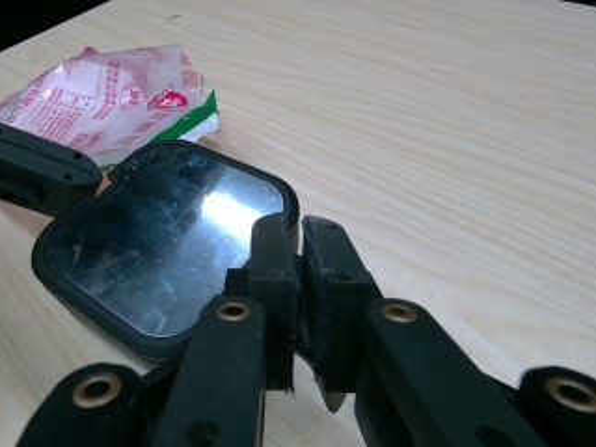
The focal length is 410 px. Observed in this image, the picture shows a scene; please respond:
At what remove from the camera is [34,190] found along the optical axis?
13.5 cm

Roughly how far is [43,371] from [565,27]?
47.1 cm

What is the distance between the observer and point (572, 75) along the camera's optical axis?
328 mm

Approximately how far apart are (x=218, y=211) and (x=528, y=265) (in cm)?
17.1

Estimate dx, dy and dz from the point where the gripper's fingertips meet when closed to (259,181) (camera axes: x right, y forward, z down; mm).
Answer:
(-11, 27, -21)

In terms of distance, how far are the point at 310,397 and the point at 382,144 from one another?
17.5cm

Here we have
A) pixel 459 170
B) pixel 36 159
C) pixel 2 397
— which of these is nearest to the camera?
pixel 36 159

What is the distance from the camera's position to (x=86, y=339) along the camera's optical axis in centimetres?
19.7

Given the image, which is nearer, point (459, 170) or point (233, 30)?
point (459, 170)

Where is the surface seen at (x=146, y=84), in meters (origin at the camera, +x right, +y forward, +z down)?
(-0.098, 0.253, -0.090)

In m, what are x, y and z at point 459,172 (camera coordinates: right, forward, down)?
(0.100, 0.264, -0.032)

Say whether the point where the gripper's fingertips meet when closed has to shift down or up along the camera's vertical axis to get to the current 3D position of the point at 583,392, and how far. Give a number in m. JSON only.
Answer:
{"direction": "down", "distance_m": 0.017}

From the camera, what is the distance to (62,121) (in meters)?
0.26

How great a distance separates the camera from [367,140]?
287mm

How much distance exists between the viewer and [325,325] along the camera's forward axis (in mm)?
78

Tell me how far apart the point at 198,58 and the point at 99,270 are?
0.31 metres

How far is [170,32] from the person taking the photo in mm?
408

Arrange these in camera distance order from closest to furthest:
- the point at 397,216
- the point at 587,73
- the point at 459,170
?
the point at 397,216 → the point at 459,170 → the point at 587,73

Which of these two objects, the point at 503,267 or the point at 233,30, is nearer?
the point at 503,267

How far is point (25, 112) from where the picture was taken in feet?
0.87

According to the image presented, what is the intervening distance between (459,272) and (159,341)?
0.541 feet

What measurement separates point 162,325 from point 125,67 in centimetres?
21.0

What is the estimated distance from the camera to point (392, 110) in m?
0.31

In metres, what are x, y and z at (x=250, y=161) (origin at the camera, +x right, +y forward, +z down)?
(-0.033, 0.278, -0.043)

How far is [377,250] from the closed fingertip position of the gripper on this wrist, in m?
0.12

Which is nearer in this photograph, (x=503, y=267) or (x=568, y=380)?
(x=568, y=380)

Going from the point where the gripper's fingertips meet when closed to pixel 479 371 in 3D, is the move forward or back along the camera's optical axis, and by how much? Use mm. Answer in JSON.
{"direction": "back", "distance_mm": 54}
